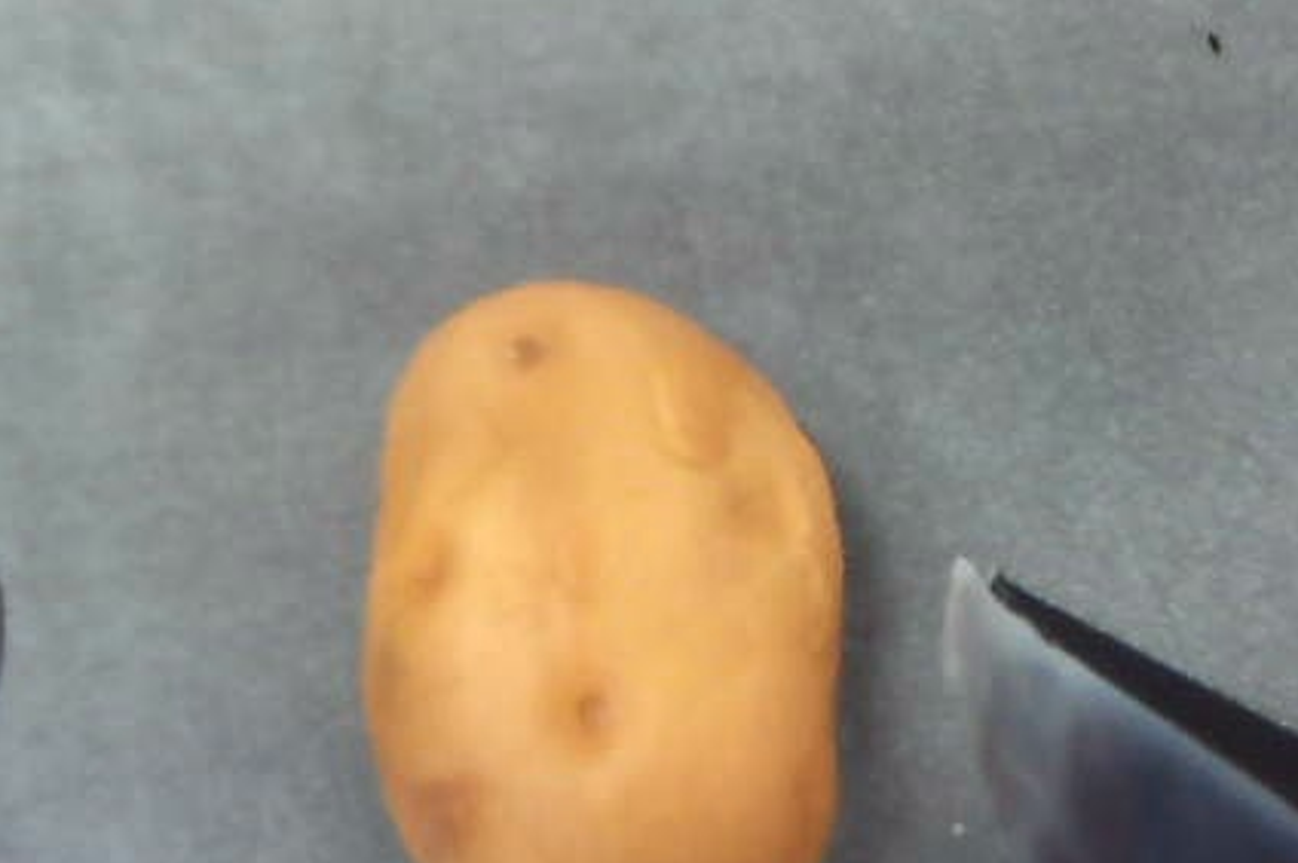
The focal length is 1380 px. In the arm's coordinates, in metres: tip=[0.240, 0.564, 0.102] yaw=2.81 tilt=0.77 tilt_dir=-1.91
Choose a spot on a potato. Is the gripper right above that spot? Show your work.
Potato: pixel (601, 625)
Where the gripper would land: (497, 637)
Error right in the image ~ 0.011 m
Error up in the image ~ 0.001 m
Image right, in the arm's axes = (cos(yaw), sin(yaw)) = (cos(2.81), sin(2.81)) = (-0.946, 0.326)
Image up, in the arm's axes = (-sin(yaw), cos(yaw)) = (-0.326, -0.946)
Move = error right * image right + error up * image up = 0.011 * (-0.946, 0.326) + 0.001 * (-0.326, -0.946) = (-0.011, 0.003) m
Goal = tip + move = (0.240, 0.564) + (-0.011, 0.003) = (0.229, 0.567) m
Distance to move = sqrt((-0.011)**2 + 0.003**2) = 0.011 m
Lined up (within 0.02 m)? 0.011 < 0.02, so yes
